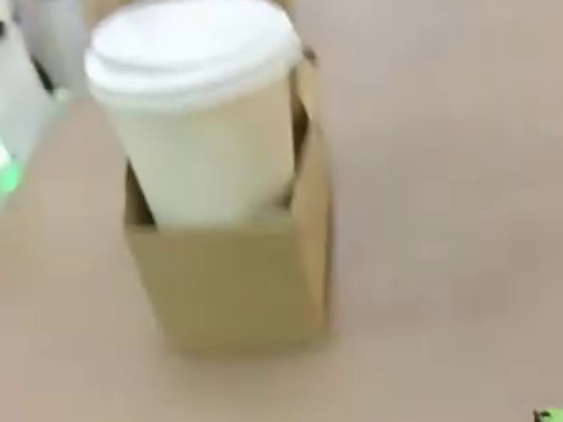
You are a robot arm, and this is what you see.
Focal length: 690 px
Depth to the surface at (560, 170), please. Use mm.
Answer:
Close to 444 mm.
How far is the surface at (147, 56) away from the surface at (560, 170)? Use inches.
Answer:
That's roughly 12.0 in.
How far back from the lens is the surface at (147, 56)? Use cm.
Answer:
Around 25.7 cm.
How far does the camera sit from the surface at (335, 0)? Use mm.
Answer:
The camera is 732 mm from the surface at (335, 0).
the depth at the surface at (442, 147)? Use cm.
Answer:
Around 48.4 cm.
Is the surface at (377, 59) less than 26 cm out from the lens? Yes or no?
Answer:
No.
